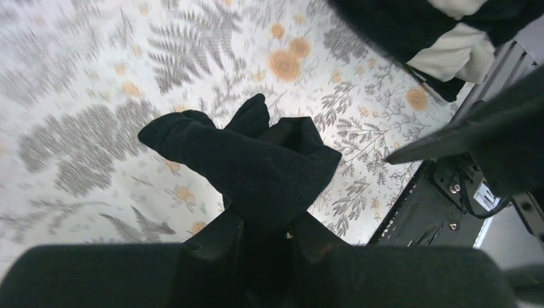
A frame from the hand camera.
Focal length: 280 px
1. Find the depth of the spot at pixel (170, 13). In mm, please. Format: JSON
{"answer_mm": 345}
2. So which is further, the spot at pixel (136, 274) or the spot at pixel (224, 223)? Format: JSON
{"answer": "spot at pixel (224, 223)"}
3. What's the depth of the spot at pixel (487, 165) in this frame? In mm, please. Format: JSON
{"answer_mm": 188}
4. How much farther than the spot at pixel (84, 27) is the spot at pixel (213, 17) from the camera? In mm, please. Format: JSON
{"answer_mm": 55}
